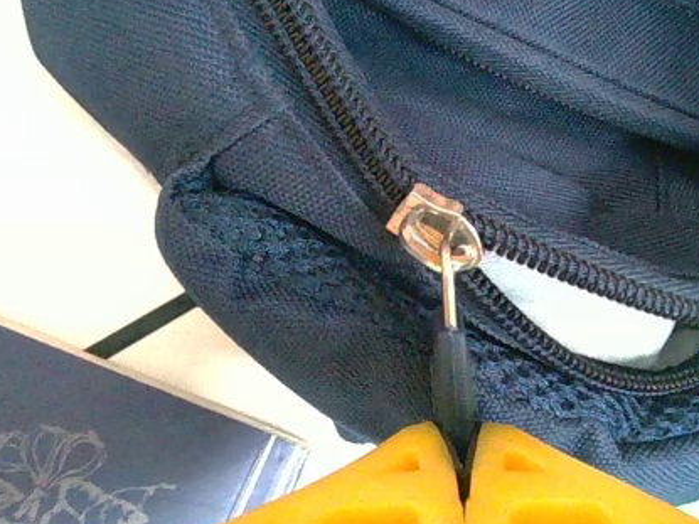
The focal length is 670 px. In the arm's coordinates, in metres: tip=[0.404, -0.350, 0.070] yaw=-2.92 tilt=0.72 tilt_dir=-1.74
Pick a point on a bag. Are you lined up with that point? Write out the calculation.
Bag: at (287, 34)
Going straight down, the gripper lands at: (378, 425)
Error right in the image ≈ -0.026 m
Error up in the image ≈ 0.068 m
Image right, in the arm's axes = (cos(yaw), sin(yaw)) = (cos(-2.92), sin(-2.92)) = (-0.976, -0.220)
Image up, in the arm's axes = (-sin(yaw), cos(yaw)) = (0.220, -0.976)
Move = error right × image right + error up × image up = -0.026 × (-0.976, -0.220) + 0.068 × (0.220, -0.976) = (0.040, -0.061) m
Target = tip + move = (0.404, -0.350) + (0.040, -0.061) = (0.444, -0.411) m
Length of the move = √(0.040² + (-0.061)²) = 0.073 m
Lined up (within 0.02 m)? 0.073 ≥ 0.02, so no
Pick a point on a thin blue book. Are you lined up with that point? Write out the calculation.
Thin blue book: at (69, 479)
Going straight down, the gripper lands at: (378, 425)
Error right in the image ≈ -0.061 m
Error up in the image ≈ -0.008 m
Image right, in the arm's axes = (cos(yaw), sin(yaw)) = (cos(-2.92), sin(-2.92)) = (-0.976, -0.220)
Image up, in the arm's axes = (-sin(yaw), cos(yaw)) = (0.220, -0.976)
Move = error right × image right + error up × image up = -0.061 × (-0.976, -0.220) + (-0.008) × (0.220, -0.976) = (0.058, 0.021) m
Target = tip + move = (0.404, -0.350) + (0.058, 0.021) = (0.462, -0.329) m
Length of the move = √(0.058² + 0.021²) = 0.062 m
Lined up (within 0.02 m)? 0.062 ≥ 0.02, so no
